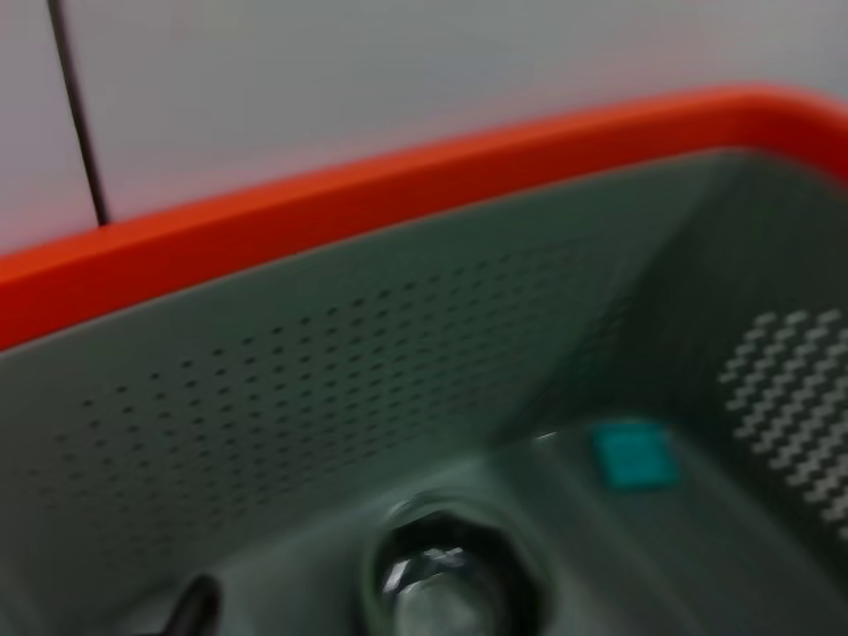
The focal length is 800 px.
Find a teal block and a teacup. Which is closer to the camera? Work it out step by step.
Teal block: pixel (635, 455), depth ≈ 39.8 cm
Teacup: pixel (451, 583), depth ≈ 33.9 cm
Depths: 33.9 < 39.8
Closer: teacup
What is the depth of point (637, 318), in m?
0.363
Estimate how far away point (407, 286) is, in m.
0.276
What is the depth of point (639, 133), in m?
0.279
